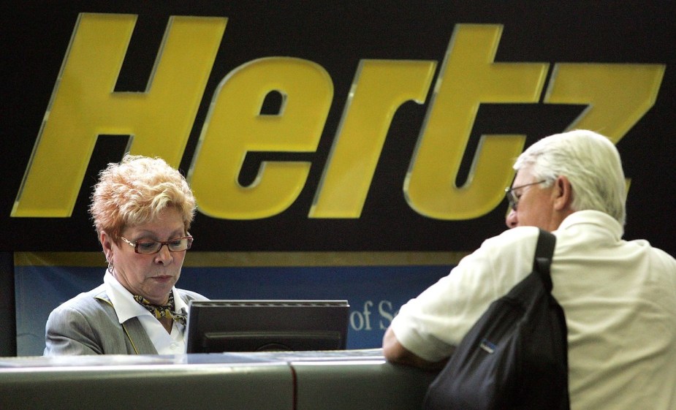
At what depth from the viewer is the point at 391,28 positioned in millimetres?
9898

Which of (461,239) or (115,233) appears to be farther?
(461,239)

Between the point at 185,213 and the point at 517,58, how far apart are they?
4.32 m

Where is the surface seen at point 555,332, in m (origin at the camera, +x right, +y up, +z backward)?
(0.44, -0.26, -3.69)

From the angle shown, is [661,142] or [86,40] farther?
[661,142]

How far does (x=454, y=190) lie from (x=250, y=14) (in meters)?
1.79

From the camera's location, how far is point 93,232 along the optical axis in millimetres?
9352

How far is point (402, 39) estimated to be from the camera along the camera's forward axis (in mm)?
9961

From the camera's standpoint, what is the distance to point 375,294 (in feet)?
34.1

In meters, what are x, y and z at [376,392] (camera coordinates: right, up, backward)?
(0.08, -0.39, -3.73)

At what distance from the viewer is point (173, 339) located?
6086mm

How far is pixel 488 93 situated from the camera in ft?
34.0

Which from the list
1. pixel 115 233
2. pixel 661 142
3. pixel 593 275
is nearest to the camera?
pixel 593 275

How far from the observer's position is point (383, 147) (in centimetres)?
1016

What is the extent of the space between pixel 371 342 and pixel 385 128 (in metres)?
1.24

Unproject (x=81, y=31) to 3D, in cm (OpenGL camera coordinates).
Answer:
(-128, 87, -907)

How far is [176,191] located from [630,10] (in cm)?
482

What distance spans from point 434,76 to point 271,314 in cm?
570

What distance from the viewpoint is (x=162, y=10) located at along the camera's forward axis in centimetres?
927

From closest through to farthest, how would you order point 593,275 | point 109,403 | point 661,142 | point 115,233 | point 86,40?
point 109,403 → point 593,275 → point 115,233 → point 86,40 → point 661,142

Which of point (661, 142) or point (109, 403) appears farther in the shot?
point (661, 142)

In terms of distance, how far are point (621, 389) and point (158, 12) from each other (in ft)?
19.0

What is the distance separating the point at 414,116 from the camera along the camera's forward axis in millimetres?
10227
